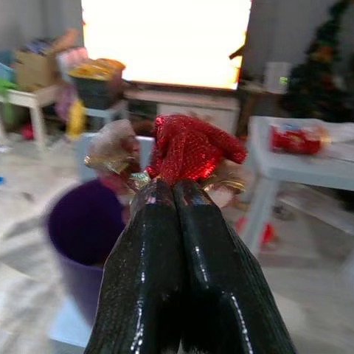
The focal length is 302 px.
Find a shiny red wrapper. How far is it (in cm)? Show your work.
Location: (192, 147)
Edge pixels: (155, 144), (243, 162)
Size in the image = sqrt((243 - 155)^2 + (162 - 144)^2) = 90 px
Physical size ≈ 3.7 cm
Distance from the camera = focal length * physical size / size in the image = 302 * 3.7 / 90 = 12.4 cm
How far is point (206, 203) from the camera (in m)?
0.07
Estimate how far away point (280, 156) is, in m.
1.03
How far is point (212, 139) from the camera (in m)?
0.12
